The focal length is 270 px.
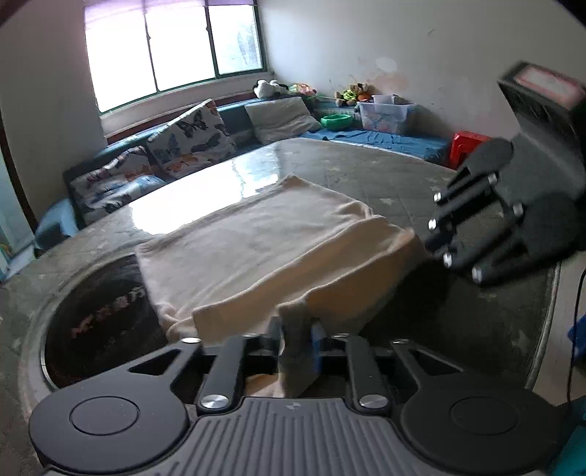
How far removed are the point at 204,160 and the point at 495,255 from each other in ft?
6.454

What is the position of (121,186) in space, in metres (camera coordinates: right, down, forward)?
(-1.123, -0.469, 1.462)

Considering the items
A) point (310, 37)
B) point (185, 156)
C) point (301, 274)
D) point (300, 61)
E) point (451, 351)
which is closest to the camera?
point (451, 351)

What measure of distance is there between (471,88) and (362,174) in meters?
1.783

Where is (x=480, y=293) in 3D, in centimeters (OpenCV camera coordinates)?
(17.5, 3.3, 20.9)

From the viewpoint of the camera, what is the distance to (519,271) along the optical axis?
0.120 m

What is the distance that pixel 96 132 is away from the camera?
4.718 ft

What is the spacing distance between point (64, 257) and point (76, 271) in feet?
0.312

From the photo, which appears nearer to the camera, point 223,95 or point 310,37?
point 310,37

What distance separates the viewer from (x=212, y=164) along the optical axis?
71.78 inches

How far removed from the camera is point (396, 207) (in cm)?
35.2

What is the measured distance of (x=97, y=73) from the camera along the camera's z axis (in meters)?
1.615

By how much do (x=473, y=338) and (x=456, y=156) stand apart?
169.2cm

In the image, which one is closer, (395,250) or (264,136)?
(395,250)

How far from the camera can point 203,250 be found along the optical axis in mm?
318

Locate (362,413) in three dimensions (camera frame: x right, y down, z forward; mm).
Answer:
(17, 39, 59)

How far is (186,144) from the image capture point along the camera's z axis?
1745 mm

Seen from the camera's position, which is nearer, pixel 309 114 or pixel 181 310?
pixel 181 310

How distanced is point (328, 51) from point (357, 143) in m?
1.264

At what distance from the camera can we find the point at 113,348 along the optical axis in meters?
0.216

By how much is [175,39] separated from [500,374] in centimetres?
327.9

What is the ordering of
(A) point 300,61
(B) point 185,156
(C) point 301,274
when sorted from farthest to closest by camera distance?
(A) point 300,61, (B) point 185,156, (C) point 301,274

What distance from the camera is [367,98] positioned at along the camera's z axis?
1.991 m
